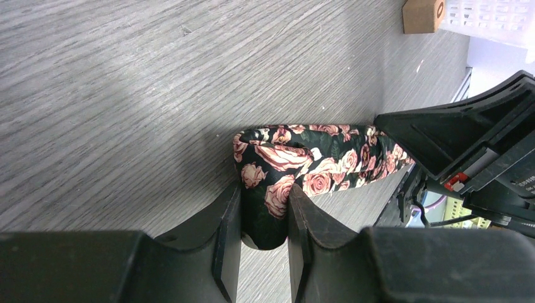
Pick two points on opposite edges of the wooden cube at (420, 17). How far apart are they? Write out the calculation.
Actual span ~ 3.9 cm
Edges: (402, 17), (443, 17)
Apparent span = 443 - 402 = 41 px
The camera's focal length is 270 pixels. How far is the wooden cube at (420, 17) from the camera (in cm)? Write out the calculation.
Distance from the camera = focal length * actual span / apparent span = 270 * 3.9 / 41 = 25.7 cm
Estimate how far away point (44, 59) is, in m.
0.087
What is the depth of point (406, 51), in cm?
30.8
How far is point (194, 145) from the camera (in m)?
0.135
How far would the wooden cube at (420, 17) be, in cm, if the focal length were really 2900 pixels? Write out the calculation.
Distance from the camera = focal length * actual span / apparent span = 2900 * 3.9 / 41 = 275.9 cm
